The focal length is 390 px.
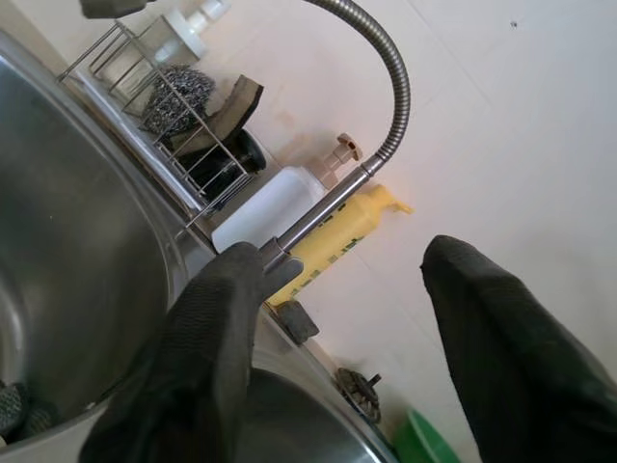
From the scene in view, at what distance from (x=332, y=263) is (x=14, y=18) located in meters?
0.441

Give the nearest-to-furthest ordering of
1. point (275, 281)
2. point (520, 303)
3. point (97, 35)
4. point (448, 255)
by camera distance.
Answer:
1. point (520, 303)
2. point (448, 255)
3. point (275, 281)
4. point (97, 35)

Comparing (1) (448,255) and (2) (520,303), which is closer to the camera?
(2) (520,303)

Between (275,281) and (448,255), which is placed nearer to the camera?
(448,255)

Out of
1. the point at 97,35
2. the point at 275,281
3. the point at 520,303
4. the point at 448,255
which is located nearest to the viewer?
the point at 520,303

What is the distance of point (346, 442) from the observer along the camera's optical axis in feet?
1.253

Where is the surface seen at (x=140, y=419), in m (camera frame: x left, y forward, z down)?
(0.025, 0.058, 0.029)

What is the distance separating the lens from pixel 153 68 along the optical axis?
15.79 inches

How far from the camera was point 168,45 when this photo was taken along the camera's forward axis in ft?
1.329

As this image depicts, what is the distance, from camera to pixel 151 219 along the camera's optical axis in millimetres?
338

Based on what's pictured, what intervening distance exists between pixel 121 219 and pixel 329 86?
0.896ft

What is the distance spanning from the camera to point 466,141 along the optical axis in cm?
46.5

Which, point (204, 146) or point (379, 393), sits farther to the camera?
point (379, 393)

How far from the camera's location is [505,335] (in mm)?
62

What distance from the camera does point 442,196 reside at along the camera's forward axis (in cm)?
47.2

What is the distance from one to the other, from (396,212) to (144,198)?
28.4 centimetres

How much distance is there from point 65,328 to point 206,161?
19.9cm

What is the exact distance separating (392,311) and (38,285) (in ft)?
1.248

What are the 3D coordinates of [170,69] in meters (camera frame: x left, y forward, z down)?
(0.142, 0.407, -0.165)

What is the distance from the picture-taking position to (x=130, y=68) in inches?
15.83

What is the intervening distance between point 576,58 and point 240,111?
40.3cm

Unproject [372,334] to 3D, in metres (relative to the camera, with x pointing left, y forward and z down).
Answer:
(-0.088, 0.498, 0.139)

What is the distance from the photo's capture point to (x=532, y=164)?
1.541 ft
